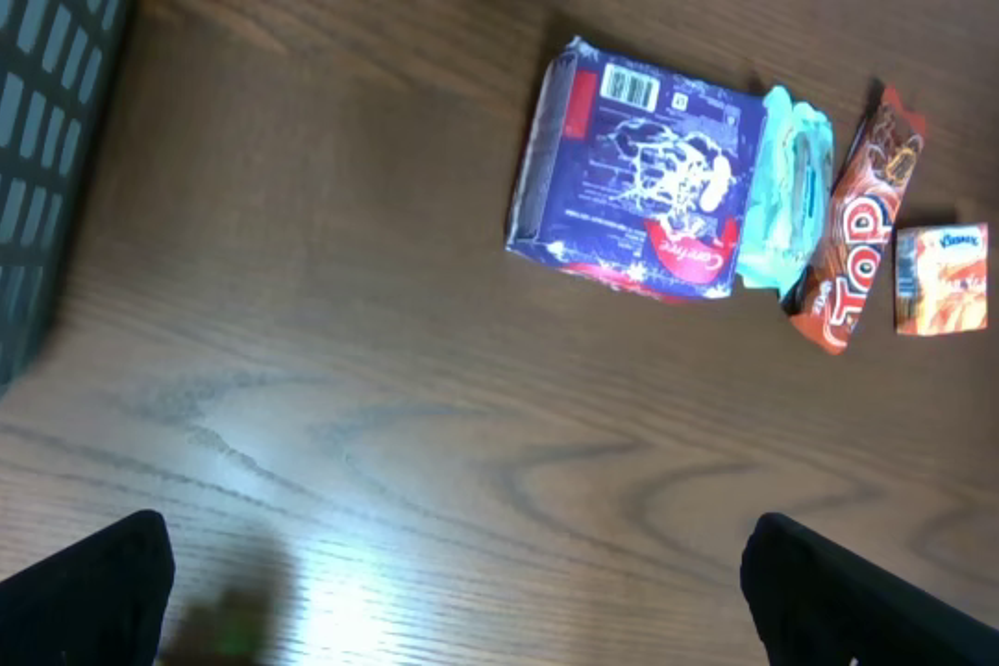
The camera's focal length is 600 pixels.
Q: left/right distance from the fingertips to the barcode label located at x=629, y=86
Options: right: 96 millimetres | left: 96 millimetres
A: right: 96 millimetres
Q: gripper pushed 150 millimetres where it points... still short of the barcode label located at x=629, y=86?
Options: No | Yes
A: Yes
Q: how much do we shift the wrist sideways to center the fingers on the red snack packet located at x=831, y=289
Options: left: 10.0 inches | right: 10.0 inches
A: right: 10.0 inches
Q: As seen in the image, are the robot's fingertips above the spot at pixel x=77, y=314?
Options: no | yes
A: no
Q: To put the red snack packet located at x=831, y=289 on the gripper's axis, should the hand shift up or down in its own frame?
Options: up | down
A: down
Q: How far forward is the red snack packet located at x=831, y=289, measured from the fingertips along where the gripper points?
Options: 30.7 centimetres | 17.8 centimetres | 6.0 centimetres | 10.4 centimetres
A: 30.7 centimetres
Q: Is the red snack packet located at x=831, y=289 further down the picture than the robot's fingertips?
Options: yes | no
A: no
